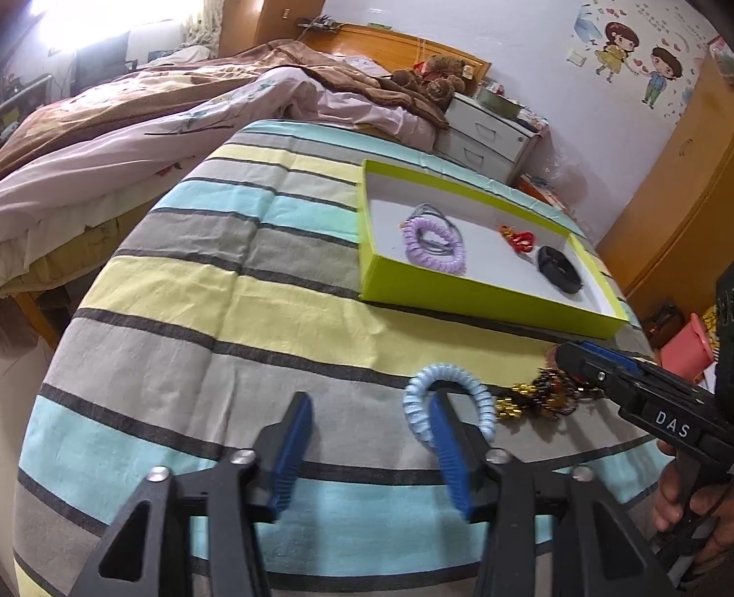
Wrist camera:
- closer to camera (pixel [480, 274] vs pixel [151, 432]): Pixel [151, 432].
- distance camera to pixel [520, 367]: 18.4cm.
- pixel [529, 177] distance from lens: 136.8cm.
- dist pixel [151, 432] to pixel [162, 328]: 5.4cm.
- measured depth of pixel [162, 328]: 12.7cm.
- pixel [467, 282] depth value: 17.0cm.
- pixel [279, 164] camera distance: 27.4cm.
